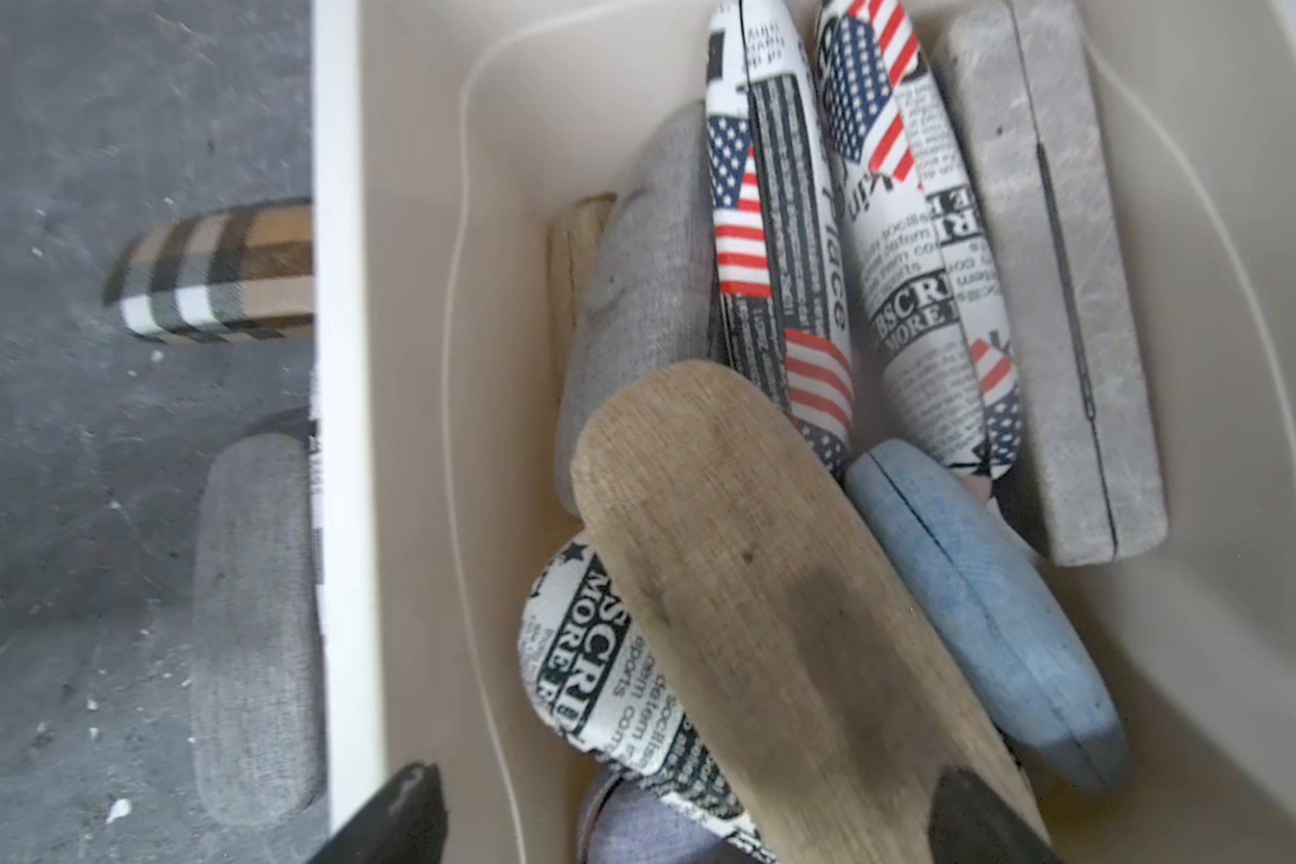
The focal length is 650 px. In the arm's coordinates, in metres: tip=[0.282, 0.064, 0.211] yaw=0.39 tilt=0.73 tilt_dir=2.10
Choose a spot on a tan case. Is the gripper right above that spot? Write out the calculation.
Tan case: pixel (767, 608)
Spot straight below the gripper: (724, 742)
Error right in the image ~ 0.009 m
Error up in the image ~ 0.025 m
Image right, in the arm's axes = (cos(yaw), sin(yaw)) = (cos(0.39), sin(0.39)) = (0.925, 0.380)
Image up, in the arm's axes = (-sin(yaw), cos(yaw)) = (-0.380, 0.925)
Move = error right * image right + error up * image up = 0.009 * (0.925, 0.380) + 0.025 * (-0.380, 0.925) = (-0.001, 0.027) m
Goal = tip + move = (0.282, 0.064) + (-0.001, 0.027) = (0.281, 0.091) m
Distance to move = sqrt((-0.001)**2 + 0.027**2) = 0.027 m
Lined up (within 0.02 m)? 0.027 >= 0.02, so no
